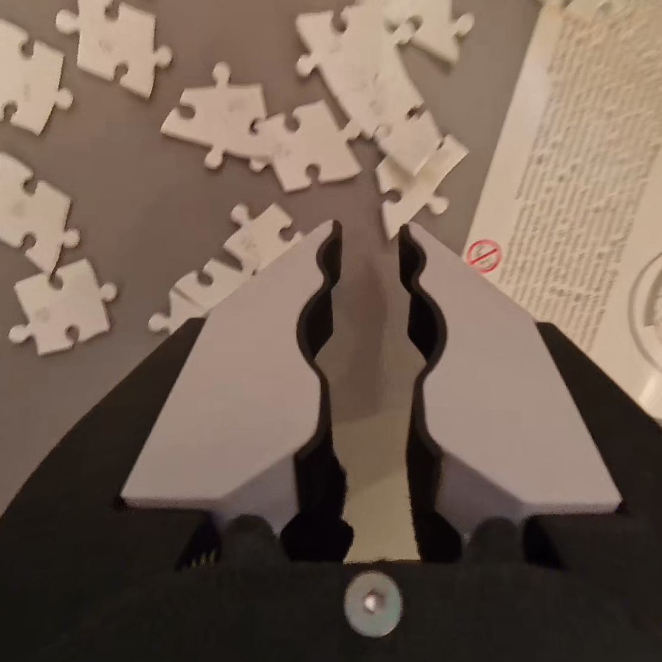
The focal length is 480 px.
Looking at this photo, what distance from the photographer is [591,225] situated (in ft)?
0.537

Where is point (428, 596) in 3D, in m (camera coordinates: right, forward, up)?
(0.011, 0.053, -0.027)

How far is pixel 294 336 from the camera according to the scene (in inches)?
3.60

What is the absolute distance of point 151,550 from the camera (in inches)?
2.49

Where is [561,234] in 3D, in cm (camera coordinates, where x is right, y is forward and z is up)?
(8.5, 16.6, 3.6)

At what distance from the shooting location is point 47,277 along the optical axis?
181 mm

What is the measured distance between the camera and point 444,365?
0.084 metres

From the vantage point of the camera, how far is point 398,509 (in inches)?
7.51

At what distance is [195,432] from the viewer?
76 millimetres

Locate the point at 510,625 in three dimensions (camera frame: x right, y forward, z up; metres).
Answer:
(0.018, 0.051, -0.029)

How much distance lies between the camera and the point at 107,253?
0.590ft

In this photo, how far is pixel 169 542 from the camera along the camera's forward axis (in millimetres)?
64
